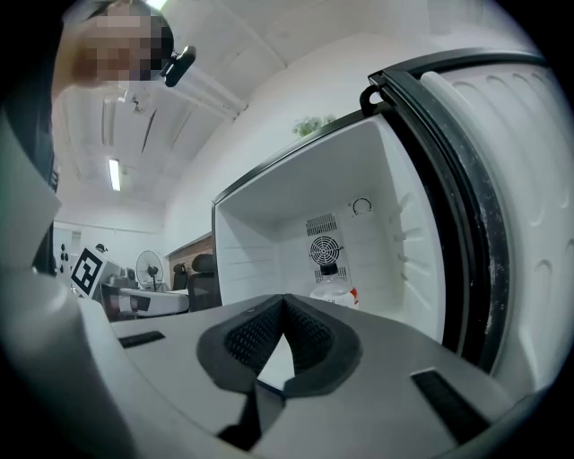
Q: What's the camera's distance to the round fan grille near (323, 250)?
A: 37.0 cm
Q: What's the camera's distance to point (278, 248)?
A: 46.1 cm
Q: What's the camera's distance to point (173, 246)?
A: 246.4 cm
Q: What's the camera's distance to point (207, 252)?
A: 163.8 cm
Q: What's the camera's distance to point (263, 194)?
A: 29.5 cm
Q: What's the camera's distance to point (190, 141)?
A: 185.7 cm
